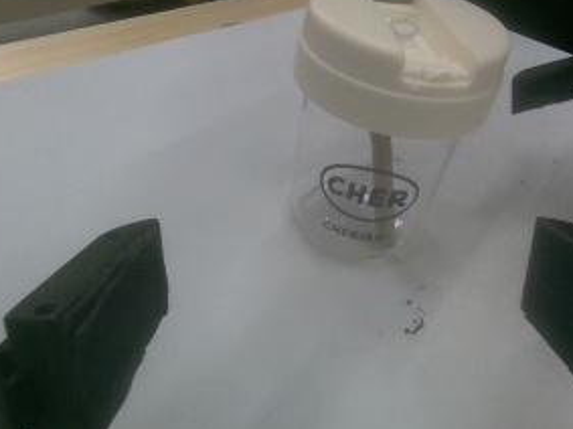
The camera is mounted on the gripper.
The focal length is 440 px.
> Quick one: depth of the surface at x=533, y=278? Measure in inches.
3.6
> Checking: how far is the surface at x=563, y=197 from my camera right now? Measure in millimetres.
288
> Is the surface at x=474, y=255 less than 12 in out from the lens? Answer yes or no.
Yes.
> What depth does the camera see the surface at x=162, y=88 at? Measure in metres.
0.330
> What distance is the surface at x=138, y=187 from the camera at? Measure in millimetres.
252
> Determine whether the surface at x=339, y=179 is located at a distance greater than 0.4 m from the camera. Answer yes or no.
No.
